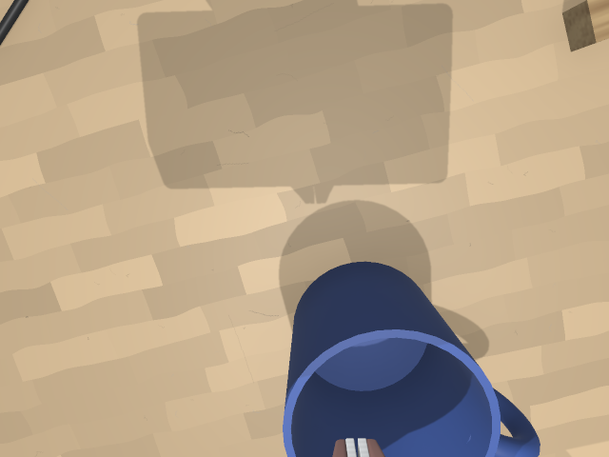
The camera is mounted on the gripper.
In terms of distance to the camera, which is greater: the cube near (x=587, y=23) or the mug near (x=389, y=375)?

The mug

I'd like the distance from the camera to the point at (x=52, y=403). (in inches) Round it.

Around 10 in

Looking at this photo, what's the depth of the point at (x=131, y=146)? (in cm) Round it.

Around 22 cm

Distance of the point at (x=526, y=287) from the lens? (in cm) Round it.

Around 23 cm

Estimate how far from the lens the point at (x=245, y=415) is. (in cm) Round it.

Around 24 cm

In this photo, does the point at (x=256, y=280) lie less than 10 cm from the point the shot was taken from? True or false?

False

